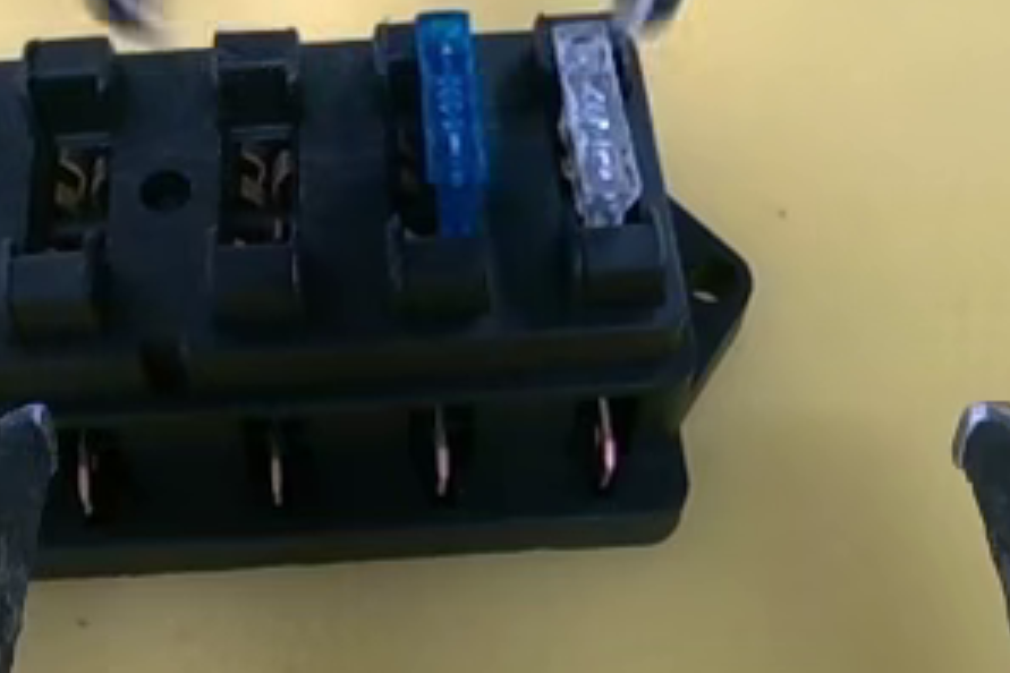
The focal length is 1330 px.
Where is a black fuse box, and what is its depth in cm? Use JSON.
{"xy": [348, 297], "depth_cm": 11.1}
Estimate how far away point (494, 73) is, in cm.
12.3
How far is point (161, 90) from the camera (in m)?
0.125
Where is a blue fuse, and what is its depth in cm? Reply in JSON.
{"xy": [453, 107], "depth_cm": 11.2}
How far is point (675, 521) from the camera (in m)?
0.119
